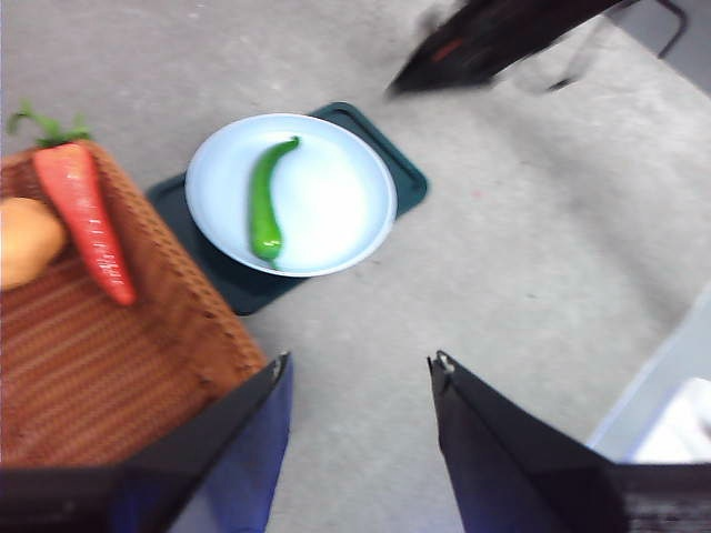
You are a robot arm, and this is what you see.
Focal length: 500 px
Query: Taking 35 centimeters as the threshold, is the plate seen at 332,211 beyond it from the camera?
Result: yes
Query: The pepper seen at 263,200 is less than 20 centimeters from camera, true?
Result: no
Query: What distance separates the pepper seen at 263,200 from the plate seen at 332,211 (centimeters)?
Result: roughly 7.3 centimeters
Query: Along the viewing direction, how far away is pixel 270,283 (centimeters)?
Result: roughly 46.5 centimeters
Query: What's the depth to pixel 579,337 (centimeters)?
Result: roughly 50.6 centimeters
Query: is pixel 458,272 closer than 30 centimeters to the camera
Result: no
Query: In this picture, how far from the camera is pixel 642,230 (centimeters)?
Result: roughly 59.4 centimeters
